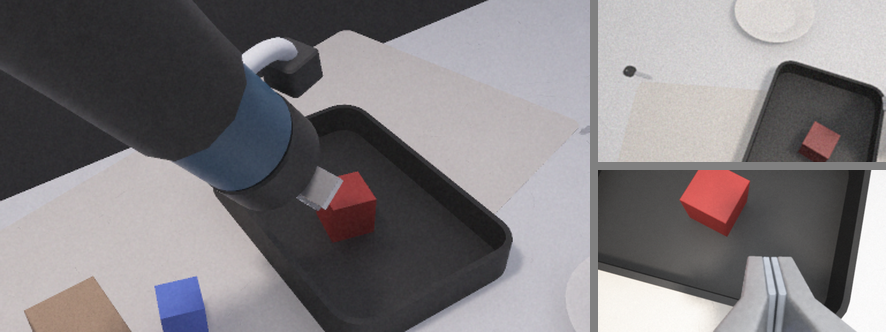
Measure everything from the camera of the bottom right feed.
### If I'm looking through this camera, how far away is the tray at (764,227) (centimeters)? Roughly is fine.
about 20 cm

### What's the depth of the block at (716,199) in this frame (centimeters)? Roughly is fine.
about 16 cm

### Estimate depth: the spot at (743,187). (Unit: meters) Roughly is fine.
about 0.17 m

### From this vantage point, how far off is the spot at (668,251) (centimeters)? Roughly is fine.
about 20 cm

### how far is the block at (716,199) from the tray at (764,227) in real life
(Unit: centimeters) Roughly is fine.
about 6 cm

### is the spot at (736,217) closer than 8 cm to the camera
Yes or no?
no

